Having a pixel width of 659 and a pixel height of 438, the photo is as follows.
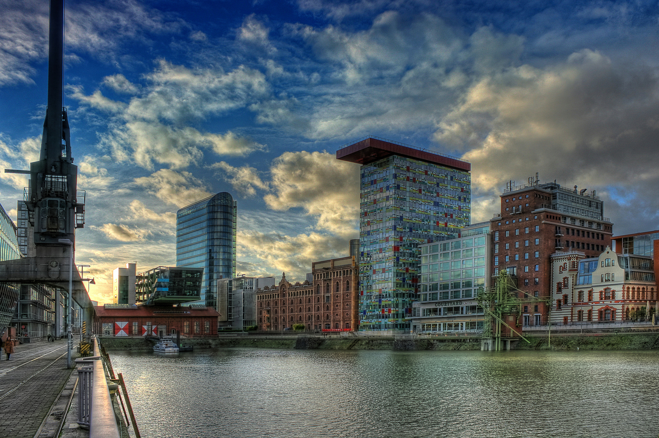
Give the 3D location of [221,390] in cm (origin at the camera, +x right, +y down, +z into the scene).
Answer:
(-927, 1470, 4716)

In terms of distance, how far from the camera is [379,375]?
59.2 m

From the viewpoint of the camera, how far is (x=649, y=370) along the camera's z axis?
181 ft

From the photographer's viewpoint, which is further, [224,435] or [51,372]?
[51,372]

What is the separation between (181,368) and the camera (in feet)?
244

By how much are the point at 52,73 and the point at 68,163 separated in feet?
21.5

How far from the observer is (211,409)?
36938mm

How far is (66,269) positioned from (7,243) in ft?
114

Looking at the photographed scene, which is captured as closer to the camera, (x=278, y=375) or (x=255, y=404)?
(x=255, y=404)

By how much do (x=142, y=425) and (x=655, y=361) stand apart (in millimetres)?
60404

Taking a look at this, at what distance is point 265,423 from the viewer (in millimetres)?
31859

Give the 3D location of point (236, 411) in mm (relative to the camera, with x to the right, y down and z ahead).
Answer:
(-6100, 12614, 36188)

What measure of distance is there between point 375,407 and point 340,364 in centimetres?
4001

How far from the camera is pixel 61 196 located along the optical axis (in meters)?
37.7

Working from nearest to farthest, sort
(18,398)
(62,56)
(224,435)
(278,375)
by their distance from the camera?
(18,398)
(224,435)
(62,56)
(278,375)

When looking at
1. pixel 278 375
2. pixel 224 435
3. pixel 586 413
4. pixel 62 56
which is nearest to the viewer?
pixel 224 435

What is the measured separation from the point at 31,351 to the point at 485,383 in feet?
169

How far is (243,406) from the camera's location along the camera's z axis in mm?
38094

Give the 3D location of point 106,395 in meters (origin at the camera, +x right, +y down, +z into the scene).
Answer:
(-6.06, 4.80, 14.96)

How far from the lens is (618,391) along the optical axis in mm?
41844

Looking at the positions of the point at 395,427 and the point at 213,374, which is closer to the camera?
the point at 395,427

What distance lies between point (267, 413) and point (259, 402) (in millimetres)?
5172

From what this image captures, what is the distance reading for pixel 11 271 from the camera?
36.8 m
